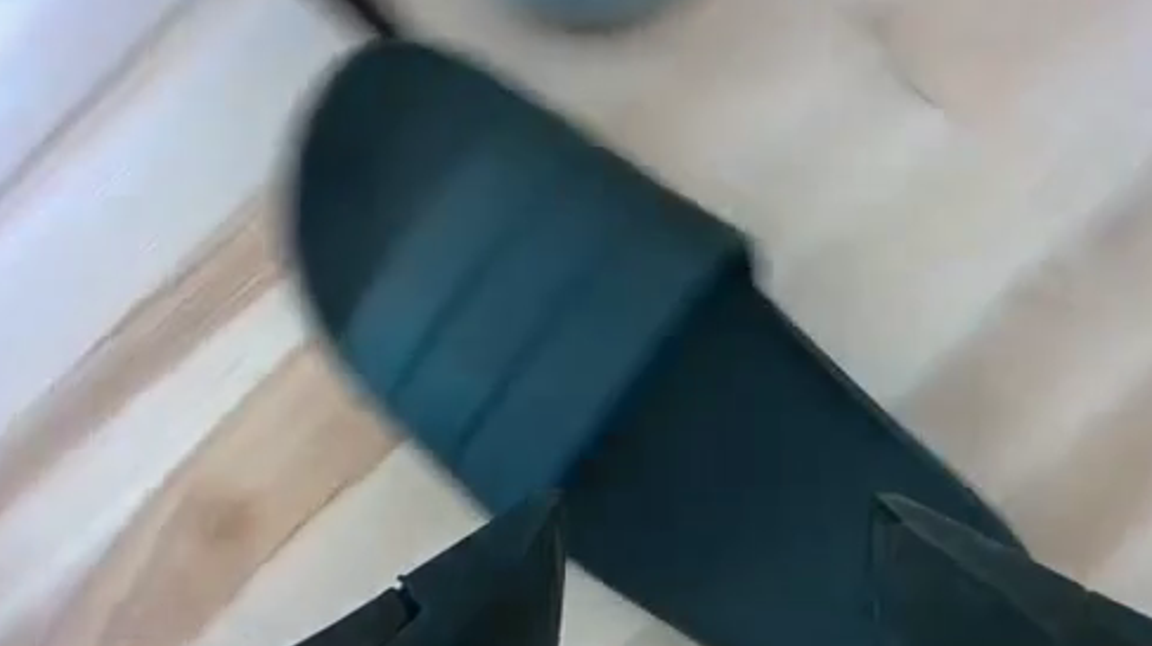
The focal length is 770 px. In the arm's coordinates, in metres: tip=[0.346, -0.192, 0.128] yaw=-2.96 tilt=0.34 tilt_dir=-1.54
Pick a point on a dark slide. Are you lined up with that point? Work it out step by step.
Dark slide: at (620, 479)
Where the gripper would land: (666, 456)
Gap right in the picture ~ -0.012 m
Gap up in the picture ~ -0.006 m
Picture right, in the arm's axes = (cos(yaw), sin(yaw)) = (cos(-2.96), sin(-2.96)) = (-0.984, -0.181)
Picture up, in the arm's axes = (-sin(yaw), cos(yaw)) = (0.181, -0.984)
Move = gap right * picture right + gap up * picture up = -0.012 * (-0.984, -0.181) + (-0.006) * (0.181, -0.984) = (0.011, 0.008) m
New position = tip + move = (0.346, -0.192) + (0.011, 0.008) = (0.357, -0.184) m
Distance to move = sqrt(0.011**2 + 0.008**2) = 0.014 m
Lined up (within 0.02 m)? 0.014 < 0.02, so yes
